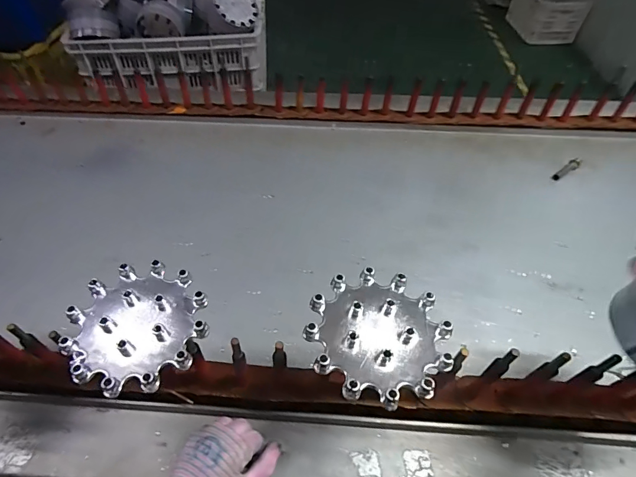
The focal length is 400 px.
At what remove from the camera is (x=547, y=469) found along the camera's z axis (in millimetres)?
525

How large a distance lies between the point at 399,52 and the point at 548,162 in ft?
6.353

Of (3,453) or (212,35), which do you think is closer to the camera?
(3,453)

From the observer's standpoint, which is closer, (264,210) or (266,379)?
(266,379)

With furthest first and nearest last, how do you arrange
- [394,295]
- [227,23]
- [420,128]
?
1. [227,23]
2. [420,128]
3. [394,295]

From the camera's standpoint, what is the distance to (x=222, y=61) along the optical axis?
1.381 metres

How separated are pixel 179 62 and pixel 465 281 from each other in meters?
1.200

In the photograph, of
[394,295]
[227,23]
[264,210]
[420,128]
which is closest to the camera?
[394,295]

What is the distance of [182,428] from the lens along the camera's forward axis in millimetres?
516

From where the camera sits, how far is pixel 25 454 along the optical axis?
1.611 feet

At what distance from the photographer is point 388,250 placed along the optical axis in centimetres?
73.2

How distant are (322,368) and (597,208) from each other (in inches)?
28.23

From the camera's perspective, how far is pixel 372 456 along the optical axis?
1.692ft

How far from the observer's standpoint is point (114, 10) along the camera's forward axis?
133.6 cm

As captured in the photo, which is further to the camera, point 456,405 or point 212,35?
point 212,35

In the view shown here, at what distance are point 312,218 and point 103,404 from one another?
0.499 metres

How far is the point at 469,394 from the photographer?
1.786 feet

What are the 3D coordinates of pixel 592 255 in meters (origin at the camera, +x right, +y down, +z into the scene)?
(0.478, 0.031, 0.746)

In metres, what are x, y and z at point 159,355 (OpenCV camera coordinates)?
(-0.163, 0.119, 0.395)

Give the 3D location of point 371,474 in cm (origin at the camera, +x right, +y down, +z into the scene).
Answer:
(6.4, 29.2, 50.1)

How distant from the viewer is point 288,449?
508 mm

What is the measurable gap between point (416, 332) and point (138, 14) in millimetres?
1454
